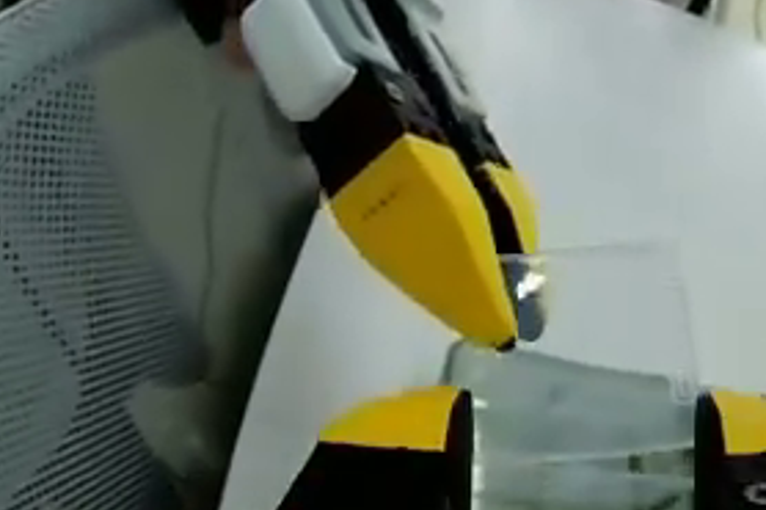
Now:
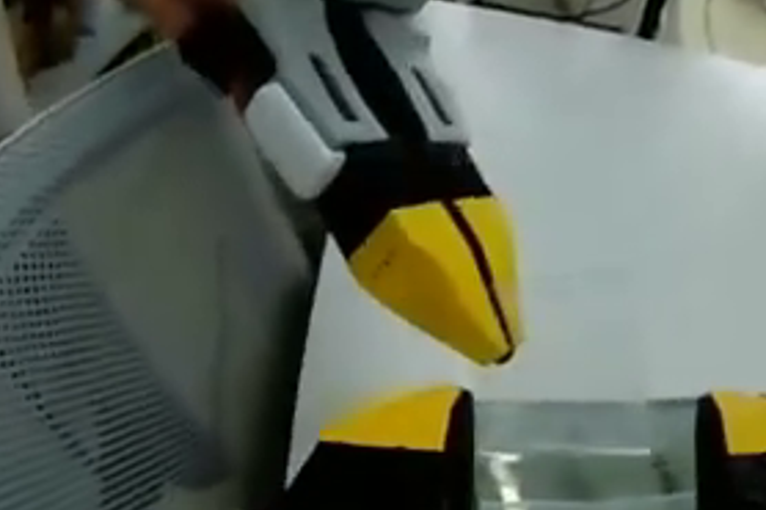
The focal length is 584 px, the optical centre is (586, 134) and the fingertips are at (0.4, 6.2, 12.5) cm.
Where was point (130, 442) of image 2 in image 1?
[111, 322]
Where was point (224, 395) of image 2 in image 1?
[213, 284]
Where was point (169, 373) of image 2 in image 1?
[159, 253]
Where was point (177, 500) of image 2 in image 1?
[155, 399]
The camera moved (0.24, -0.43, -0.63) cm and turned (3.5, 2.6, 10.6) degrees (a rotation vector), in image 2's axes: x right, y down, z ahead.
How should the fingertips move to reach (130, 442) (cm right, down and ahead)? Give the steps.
Match in image 1: (111, 322)
Lens distortion: too large to triangulate
Depth by eye ≈ 15.4 cm
Right of the camera ≈ -18.1 cm
Down from the camera ≈ 12.2 cm
Offset = (right, down, depth) - fingertips = (-18.1, 12.2, 15.4) - (0.4, 6.2, 12.5) = (-18.5, 6.0, 2.9) cm
Between the fingers? no
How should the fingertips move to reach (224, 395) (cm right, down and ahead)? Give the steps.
Match in image 1: (213, 284)
Lens distortion: too large to triangulate
Depth by eye ≈ 22.0 cm
Right of the camera ≈ -17.3 cm
Down from the camera ≈ 12.5 cm
Offset = (right, down, depth) - fingertips = (-17.3, 12.5, 22.0) - (0.4, 6.2, 12.5) = (-17.7, 6.3, 9.5) cm
Between the fingers? no
